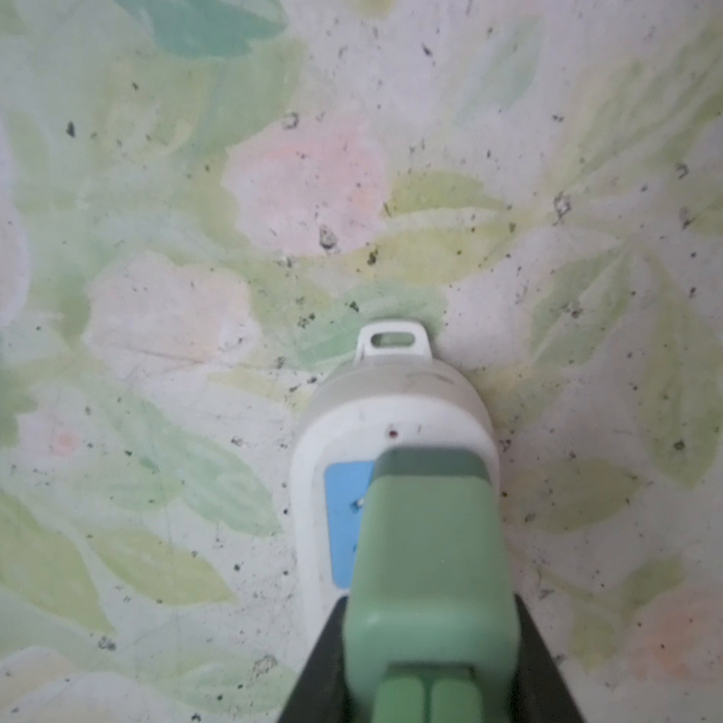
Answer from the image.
[INFO] end effector aim correction toward the white power strip @ (x=395, y=402): 6 millimeters left; 31 millimeters up
[INFO] end effector to the white power strip @ (x=395, y=402) axial: 27 millimeters
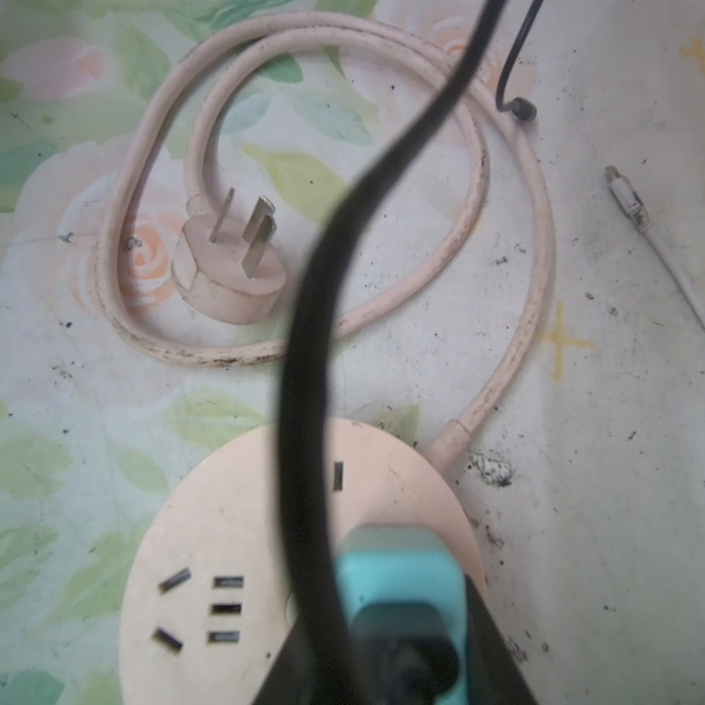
[INFO] end effector aim correction toward the three-pin plug @ (x=232, y=269): 53 millimeters left; 57 millimeters up
[INFO] end effector to the three-pin plug @ (x=232, y=269) axial: 72 millimeters
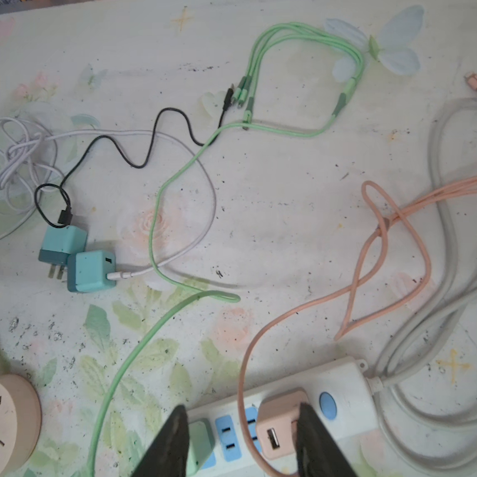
[INFO] end effector to the power strip @ (x=342, y=380) axial: 103 millimeters
